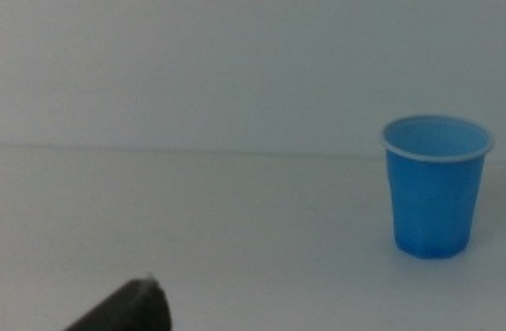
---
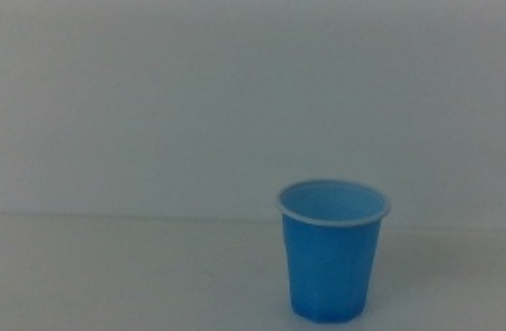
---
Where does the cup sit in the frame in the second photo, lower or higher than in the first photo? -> lower
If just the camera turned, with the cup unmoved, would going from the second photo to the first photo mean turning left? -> yes
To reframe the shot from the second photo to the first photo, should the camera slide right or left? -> left
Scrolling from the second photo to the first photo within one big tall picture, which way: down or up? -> down
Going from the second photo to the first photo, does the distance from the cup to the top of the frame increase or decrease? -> decrease
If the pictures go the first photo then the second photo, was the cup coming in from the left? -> no
